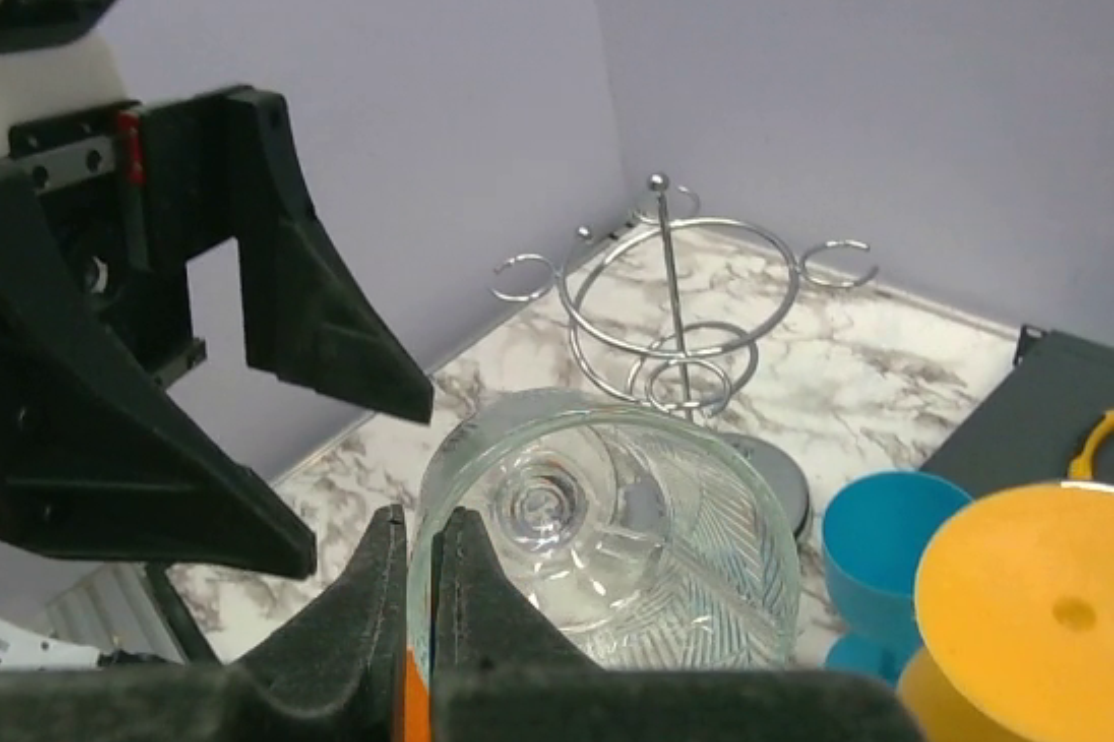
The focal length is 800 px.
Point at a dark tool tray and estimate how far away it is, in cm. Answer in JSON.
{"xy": [1021, 438], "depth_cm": 58.7}
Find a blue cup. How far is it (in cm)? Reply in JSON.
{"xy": [881, 521], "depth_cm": 47.2}
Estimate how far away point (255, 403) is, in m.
0.842
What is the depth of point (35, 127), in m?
0.206
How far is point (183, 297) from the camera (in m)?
0.273
